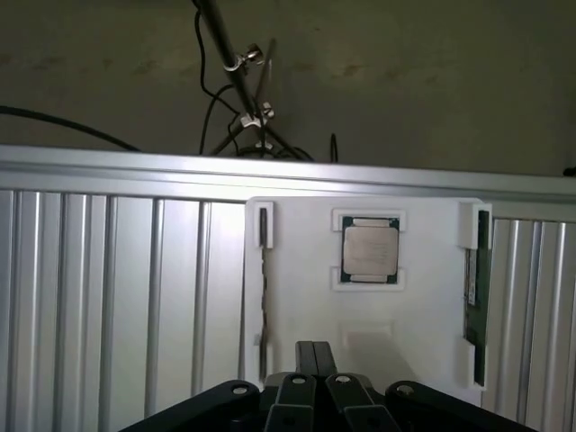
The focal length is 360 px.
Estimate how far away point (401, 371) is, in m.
0.291
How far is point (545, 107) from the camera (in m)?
1.174
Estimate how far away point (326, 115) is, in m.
1.165
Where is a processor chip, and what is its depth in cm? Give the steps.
Position in the image: (369, 238)
Edge pixels: (368, 282), (371, 218)
Apparent span = √((371 − 368)² + (282 − 218)²) = 64 px
True span ≈ 5.0 cm
Distance = focal length × true span ÷ apparent span = 360 × 5.0 ÷ 64 = 28.1 cm
